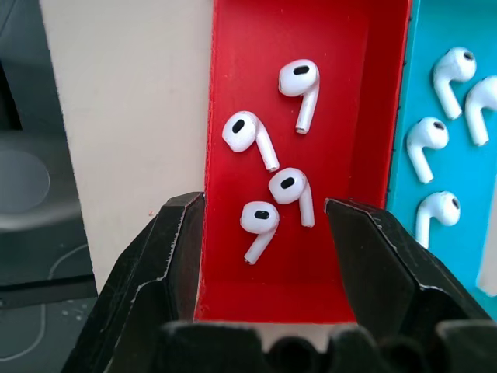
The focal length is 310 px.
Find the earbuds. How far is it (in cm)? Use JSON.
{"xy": [288, 187], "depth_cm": 13.8}
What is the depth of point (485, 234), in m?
0.158
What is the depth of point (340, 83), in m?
0.143
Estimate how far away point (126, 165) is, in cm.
14.6
